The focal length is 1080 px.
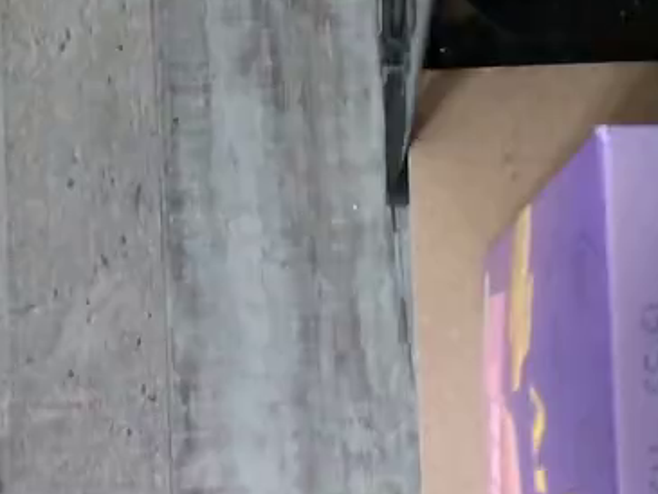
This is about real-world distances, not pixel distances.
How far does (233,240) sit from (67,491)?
0.110 meters

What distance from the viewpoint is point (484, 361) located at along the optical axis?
32.6 centimetres

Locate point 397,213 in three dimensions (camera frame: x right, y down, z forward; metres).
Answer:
(0.026, -0.013, 0.415)

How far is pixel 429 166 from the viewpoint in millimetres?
343

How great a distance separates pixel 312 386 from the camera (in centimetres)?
40.7

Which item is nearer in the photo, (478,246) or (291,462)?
(478,246)

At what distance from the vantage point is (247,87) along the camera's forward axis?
1.382 feet

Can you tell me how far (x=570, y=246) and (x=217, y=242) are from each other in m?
0.265

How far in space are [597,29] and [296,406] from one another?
0.613 feet

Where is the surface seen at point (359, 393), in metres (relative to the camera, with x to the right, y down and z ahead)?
(0.011, 0.055, 0.406)

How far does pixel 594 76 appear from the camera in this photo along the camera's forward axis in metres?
0.344

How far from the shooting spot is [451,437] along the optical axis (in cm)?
33.3

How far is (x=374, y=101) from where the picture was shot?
16.52 inches

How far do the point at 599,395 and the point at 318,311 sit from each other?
270mm

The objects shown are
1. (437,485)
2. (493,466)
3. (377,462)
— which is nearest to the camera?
(493,466)

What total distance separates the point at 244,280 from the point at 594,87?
5.87 inches

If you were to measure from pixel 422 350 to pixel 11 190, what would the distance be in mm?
175

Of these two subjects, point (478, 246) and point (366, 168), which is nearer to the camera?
point (478, 246)

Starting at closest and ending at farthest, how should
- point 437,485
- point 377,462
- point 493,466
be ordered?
point 493,466 < point 437,485 < point 377,462

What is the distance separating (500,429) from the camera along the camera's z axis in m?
0.255

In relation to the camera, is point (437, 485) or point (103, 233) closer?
point (437, 485)

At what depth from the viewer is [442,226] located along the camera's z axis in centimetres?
34.0

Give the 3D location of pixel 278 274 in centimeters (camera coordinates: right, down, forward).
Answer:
(-1.9, 1.1, 41.2)
